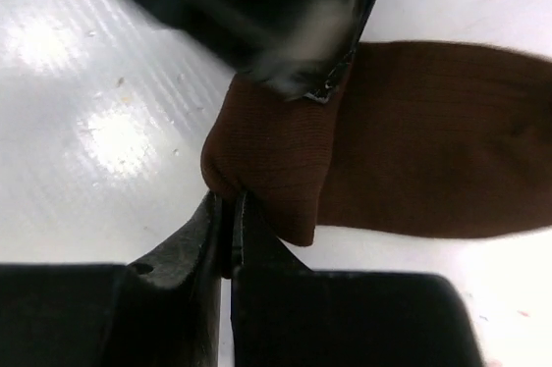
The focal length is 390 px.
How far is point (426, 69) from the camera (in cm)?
15.5
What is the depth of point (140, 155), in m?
0.16
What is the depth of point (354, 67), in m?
0.15
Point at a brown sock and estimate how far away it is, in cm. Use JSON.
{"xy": [437, 151], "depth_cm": 15.6}
